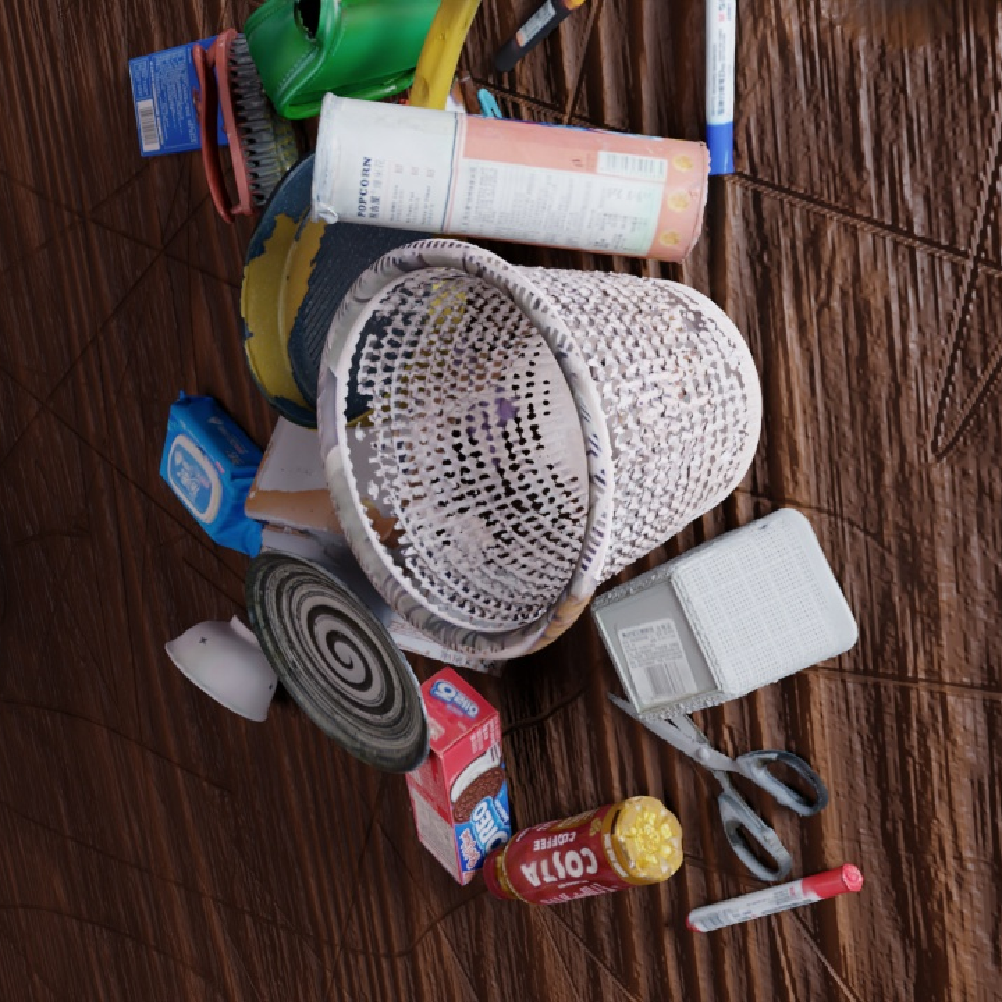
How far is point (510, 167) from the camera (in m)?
0.683
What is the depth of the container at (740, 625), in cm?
73.3
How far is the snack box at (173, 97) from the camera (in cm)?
109.4
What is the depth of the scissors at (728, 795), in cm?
82.8
